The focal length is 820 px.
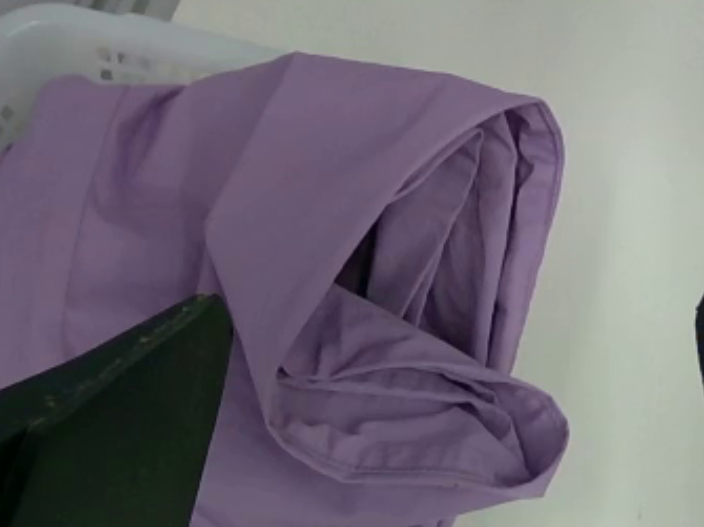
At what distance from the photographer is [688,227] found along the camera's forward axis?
52.2 centimetres

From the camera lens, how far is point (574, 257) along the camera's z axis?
50.9 centimetres

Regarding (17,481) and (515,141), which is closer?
(17,481)

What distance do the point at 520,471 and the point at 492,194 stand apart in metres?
0.103

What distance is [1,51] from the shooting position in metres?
0.420

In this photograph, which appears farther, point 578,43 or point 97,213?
point 578,43

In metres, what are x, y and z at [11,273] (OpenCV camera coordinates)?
(-0.123, 0.003, 0.317)

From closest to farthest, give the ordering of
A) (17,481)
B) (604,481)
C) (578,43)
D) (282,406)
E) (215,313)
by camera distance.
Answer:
(17,481)
(215,313)
(282,406)
(604,481)
(578,43)

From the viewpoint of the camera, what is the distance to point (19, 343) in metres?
0.309

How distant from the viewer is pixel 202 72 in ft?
1.407

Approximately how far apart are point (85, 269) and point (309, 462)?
0.116 meters

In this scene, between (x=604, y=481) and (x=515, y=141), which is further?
(x=604, y=481)

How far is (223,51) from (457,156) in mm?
163

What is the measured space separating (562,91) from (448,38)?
3.45 inches

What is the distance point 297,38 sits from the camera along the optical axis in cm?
55.4

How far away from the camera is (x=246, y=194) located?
0.309 metres

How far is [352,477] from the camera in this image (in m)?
0.276

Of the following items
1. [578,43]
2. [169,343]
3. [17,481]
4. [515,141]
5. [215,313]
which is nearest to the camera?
[17,481]

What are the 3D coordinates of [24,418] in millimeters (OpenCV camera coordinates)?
(-35, 17, 95)

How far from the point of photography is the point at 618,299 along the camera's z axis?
500 millimetres

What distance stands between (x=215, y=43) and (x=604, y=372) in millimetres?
289

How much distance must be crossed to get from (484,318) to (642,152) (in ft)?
0.952

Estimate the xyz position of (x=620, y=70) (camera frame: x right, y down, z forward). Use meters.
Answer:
(0.193, -0.139, 0.565)
